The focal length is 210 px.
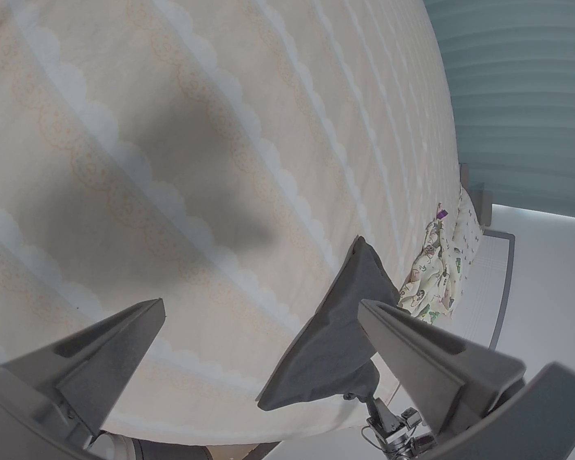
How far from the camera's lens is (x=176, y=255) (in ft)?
0.385

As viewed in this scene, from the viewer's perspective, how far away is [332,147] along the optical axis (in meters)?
0.193

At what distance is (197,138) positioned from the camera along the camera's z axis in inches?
4.29

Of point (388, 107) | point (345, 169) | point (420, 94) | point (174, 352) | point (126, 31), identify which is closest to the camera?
point (126, 31)

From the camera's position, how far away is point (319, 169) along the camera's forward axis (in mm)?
187

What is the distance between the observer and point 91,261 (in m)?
0.083

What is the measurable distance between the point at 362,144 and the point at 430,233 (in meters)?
0.478

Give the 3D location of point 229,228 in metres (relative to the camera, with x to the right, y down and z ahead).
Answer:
(-0.038, -0.001, 0.138)

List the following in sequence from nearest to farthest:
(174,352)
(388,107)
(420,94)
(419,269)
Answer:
(174,352), (388,107), (420,94), (419,269)

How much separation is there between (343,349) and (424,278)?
0.354 m

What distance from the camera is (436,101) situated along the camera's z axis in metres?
0.520

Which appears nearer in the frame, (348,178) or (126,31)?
(126,31)

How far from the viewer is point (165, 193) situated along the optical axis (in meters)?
0.105

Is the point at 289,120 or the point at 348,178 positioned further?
the point at 348,178

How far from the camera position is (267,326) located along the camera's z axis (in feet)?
0.612

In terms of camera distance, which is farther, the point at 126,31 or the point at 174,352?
the point at 174,352

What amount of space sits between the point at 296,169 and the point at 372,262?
168 mm

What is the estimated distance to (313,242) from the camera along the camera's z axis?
0.203 m

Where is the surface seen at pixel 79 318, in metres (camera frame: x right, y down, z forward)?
(-0.115, 0.055, 0.082)

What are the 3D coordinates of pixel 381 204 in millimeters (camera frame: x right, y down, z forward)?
(136, -35, 294)

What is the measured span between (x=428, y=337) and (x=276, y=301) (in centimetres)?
14.0

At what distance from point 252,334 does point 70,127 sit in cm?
19.5
